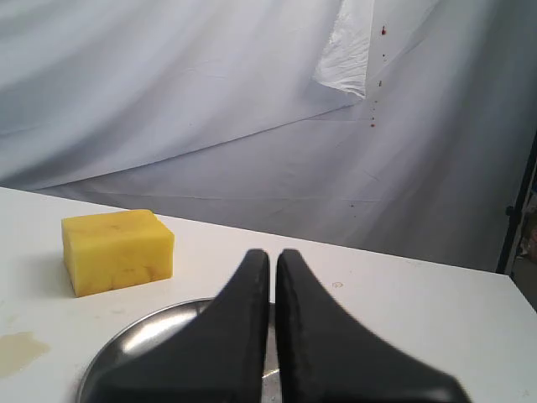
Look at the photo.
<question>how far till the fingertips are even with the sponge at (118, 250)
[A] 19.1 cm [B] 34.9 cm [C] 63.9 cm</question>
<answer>[B]</answer>
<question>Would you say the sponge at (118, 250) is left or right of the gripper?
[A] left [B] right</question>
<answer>[A]</answer>
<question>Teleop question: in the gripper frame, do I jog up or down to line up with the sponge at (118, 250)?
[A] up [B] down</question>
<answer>[B]</answer>
